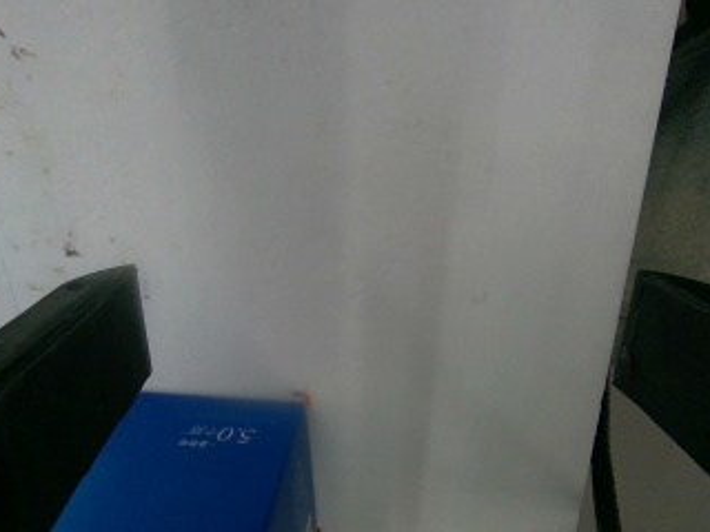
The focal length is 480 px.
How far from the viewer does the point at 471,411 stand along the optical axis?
23.9 centimetres

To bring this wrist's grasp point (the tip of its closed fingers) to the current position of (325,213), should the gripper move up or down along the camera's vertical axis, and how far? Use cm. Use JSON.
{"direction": "up", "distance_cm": 2.9}

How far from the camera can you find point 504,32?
178mm

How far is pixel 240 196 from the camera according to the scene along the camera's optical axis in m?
0.209

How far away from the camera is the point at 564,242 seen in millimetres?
205

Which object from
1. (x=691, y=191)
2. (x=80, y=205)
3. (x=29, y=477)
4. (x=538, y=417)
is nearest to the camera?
(x=29, y=477)

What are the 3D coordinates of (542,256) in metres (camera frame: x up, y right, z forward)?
(0.004, 0.079, 0.208)

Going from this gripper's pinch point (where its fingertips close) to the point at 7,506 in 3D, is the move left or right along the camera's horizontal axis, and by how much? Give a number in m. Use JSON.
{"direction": "left", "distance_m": 0.049}

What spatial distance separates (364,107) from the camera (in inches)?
7.52

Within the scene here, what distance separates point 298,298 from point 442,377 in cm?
7.9

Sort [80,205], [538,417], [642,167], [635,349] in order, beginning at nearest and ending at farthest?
[635,349], [642,167], [80,205], [538,417]

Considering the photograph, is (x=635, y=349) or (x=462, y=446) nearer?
(x=635, y=349)

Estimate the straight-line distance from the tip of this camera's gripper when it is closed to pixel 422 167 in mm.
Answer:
100

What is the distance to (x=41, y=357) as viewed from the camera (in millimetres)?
62

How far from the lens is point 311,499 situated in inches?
10.26

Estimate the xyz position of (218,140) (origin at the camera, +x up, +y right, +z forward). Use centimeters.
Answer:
(5.3, -5.8, 20.1)

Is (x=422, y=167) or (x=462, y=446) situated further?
(x=462, y=446)

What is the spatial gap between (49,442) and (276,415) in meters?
0.178

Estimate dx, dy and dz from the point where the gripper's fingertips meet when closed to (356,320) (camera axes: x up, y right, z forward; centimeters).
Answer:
(-1.9, -0.5, 11.3)

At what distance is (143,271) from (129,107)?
76mm

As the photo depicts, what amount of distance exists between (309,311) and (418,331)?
52 mm

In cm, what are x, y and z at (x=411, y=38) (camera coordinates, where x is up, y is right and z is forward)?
(8.5, 2.1, 18.1)

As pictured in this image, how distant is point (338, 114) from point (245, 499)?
0.518 feet

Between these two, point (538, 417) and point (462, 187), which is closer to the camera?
point (462, 187)

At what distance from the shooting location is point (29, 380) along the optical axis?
0.198 feet

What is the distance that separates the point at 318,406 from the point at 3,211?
0.182 meters

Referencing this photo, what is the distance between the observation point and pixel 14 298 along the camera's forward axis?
24.0 cm
